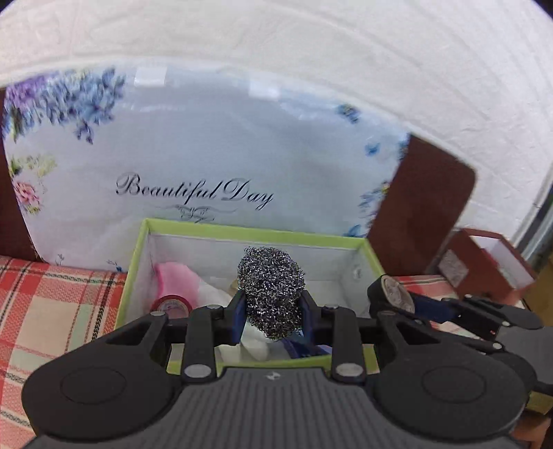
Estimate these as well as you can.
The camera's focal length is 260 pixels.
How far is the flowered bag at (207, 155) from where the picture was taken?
23.7 centimetres
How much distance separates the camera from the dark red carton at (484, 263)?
36.4 centimetres
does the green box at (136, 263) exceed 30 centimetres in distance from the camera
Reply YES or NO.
NO
